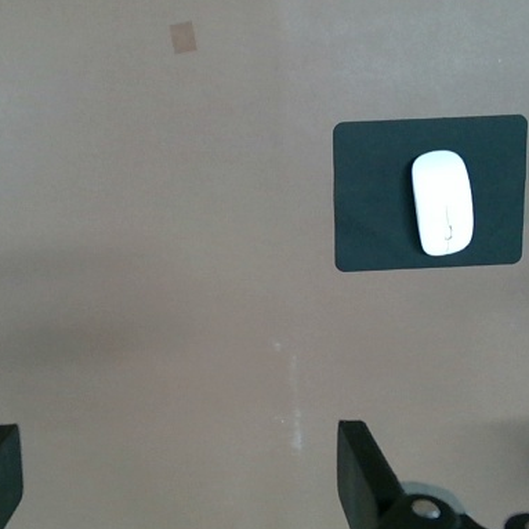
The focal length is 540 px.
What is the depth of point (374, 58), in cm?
55.6
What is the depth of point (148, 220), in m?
0.585
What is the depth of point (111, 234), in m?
0.588
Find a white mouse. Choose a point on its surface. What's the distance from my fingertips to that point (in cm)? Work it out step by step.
Where the fingertips would meet: at (182, 432), depth ≈ 16.4 cm
White mouse: at (439, 178), depth ≈ 55.6 cm
Forward = object depth − fingertip depth = 55.6 − 16.4 = 39.2 cm
Right of the fingertips ≈ 24.4 cm
Down from the fingertips ≈ -11.5 cm
Distance = √(forward² + right² + down²) = √(39.2² + 24.4² + (-11.5)²) = 47.6 cm
